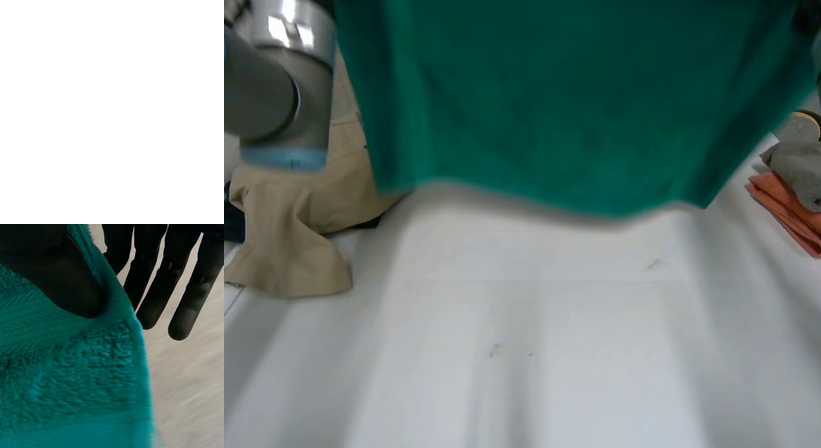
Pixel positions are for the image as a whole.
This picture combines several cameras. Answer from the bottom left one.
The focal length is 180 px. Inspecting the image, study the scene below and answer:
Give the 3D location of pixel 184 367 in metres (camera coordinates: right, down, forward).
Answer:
(0.240, 0.104, 0.596)

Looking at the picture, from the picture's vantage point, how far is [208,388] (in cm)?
61.1

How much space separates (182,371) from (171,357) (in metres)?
0.061

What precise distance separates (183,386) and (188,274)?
1.210ft

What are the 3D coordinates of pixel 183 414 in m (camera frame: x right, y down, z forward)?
(0.244, 0.268, 0.612)

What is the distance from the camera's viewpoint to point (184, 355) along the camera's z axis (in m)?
0.592

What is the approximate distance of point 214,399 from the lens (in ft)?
2.025

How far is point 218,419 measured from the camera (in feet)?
2.054

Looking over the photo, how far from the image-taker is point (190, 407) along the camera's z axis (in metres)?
0.612

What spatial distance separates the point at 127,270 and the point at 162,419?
49.7 centimetres

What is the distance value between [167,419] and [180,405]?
0.066 meters

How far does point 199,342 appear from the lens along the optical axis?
591 mm

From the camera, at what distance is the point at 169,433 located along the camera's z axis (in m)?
0.615

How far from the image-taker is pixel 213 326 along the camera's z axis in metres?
0.590

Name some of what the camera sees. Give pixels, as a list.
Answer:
- towel (45,378)
